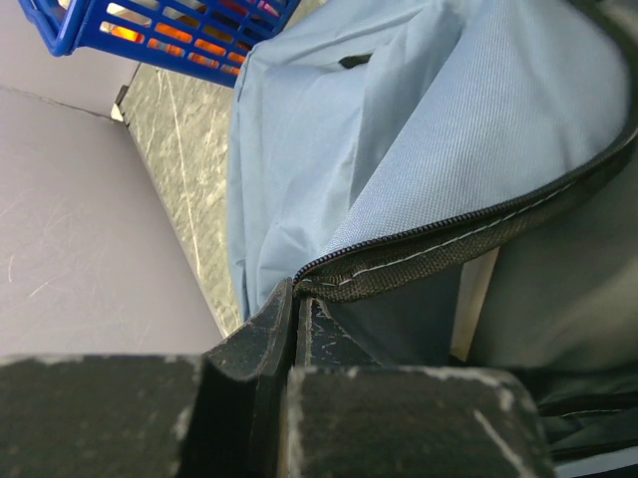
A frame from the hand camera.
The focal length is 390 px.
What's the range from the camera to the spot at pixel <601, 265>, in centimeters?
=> 22.9 cm
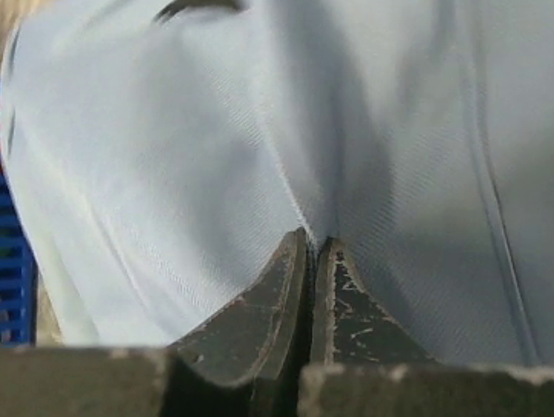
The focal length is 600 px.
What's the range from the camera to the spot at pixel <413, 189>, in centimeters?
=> 18.6 cm
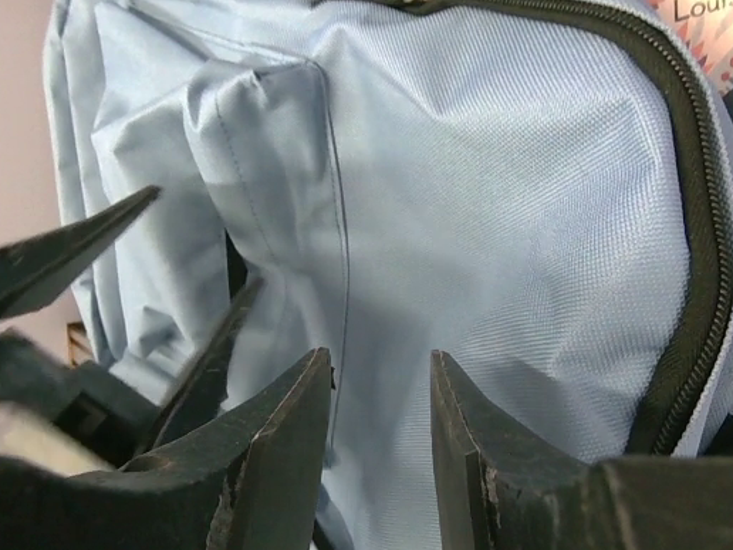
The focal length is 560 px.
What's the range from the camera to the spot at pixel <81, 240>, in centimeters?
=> 22.6 cm
